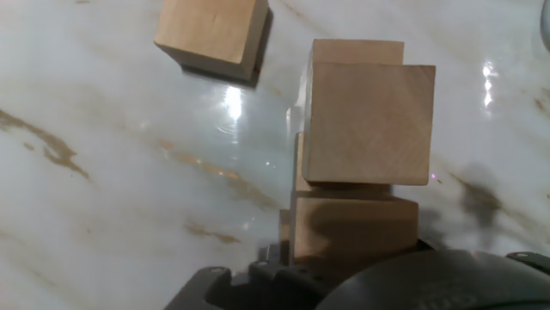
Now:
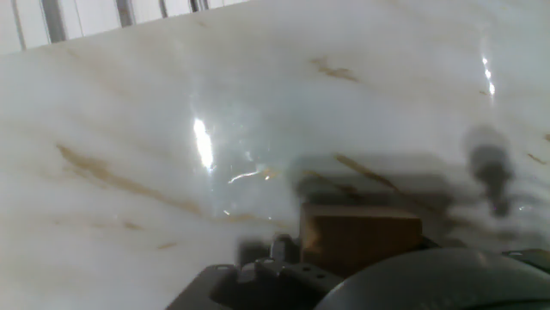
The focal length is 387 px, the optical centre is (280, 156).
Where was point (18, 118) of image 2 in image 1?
out of view
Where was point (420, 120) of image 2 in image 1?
out of view
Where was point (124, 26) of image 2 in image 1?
out of view
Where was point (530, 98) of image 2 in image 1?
out of view
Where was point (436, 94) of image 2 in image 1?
out of view
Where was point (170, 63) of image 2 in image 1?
out of view
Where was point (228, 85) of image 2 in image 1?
out of view
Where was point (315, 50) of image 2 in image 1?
out of view
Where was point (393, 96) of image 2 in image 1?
out of view
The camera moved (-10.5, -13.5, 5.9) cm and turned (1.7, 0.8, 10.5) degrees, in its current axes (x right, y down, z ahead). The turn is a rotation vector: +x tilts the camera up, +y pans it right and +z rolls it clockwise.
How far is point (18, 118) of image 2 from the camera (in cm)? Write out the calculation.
In image 1: out of view, so can't triangulate
Depth by eye: about 24.0 cm
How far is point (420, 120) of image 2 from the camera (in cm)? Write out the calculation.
In image 1: out of view, so can't triangulate
Depth by eye: about 25.0 cm
